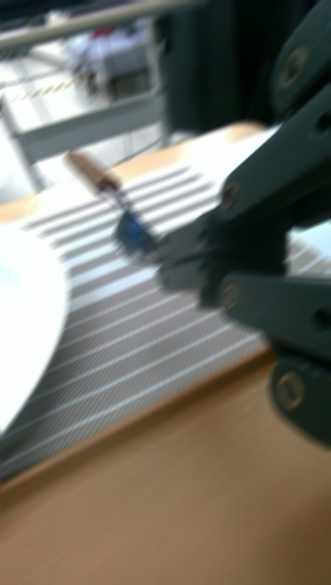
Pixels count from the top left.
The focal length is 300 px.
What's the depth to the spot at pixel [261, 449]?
12.2 centimeters.
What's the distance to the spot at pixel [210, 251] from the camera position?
8.3 centimeters.
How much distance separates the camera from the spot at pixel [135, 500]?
11.4 centimeters.
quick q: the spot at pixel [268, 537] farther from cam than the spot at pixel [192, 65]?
No.
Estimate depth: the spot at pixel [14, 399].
11.3 centimeters.
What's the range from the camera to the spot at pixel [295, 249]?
21.2 centimeters.
